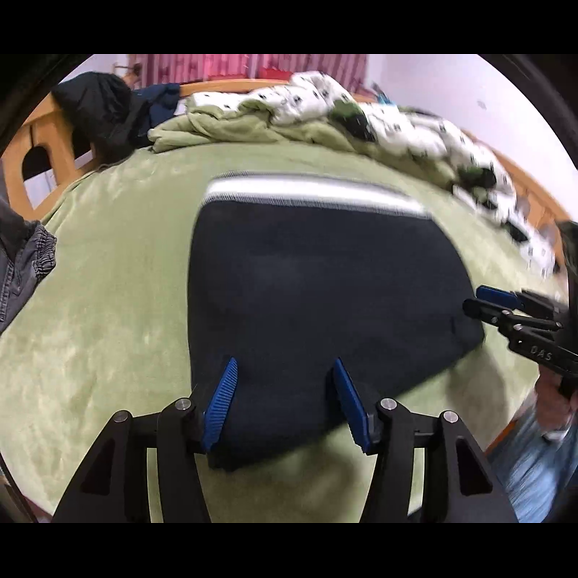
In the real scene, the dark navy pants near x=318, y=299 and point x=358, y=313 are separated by 33 mm, point to point.
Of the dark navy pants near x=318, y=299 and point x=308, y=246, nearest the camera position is the dark navy pants near x=318, y=299.
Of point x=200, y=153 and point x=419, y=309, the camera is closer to point x=419, y=309.
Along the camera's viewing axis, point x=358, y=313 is 164 mm out.
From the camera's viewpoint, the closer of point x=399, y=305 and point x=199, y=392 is point x=199, y=392.
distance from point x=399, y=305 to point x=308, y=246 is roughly 97 mm
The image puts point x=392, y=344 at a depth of 155 mm.
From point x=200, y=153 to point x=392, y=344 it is 646 mm.
